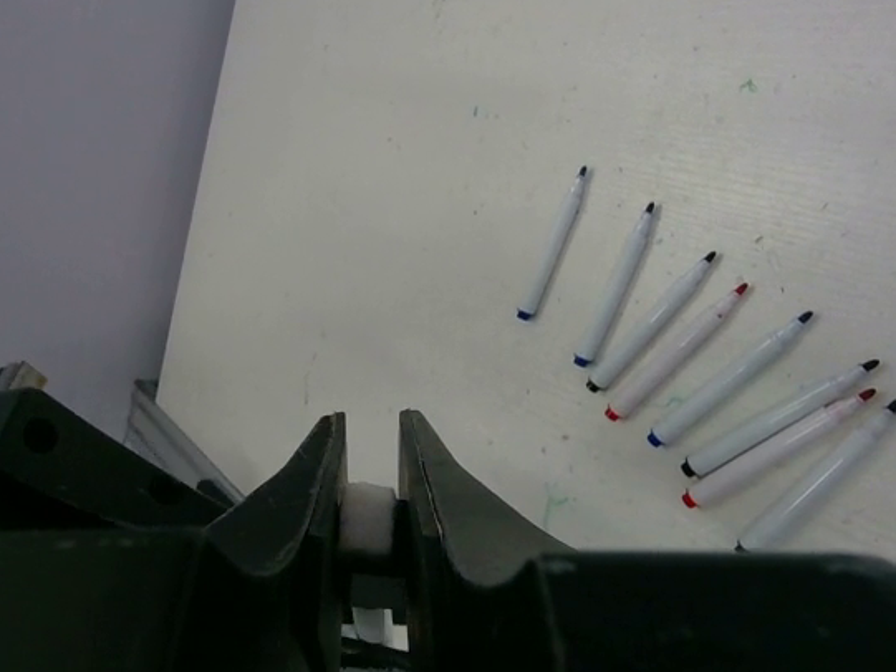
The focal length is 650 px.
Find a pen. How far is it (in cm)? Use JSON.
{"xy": [628, 264], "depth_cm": 32.0}
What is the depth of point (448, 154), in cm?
42.0
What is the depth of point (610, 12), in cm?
33.9
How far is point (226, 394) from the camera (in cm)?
61.1
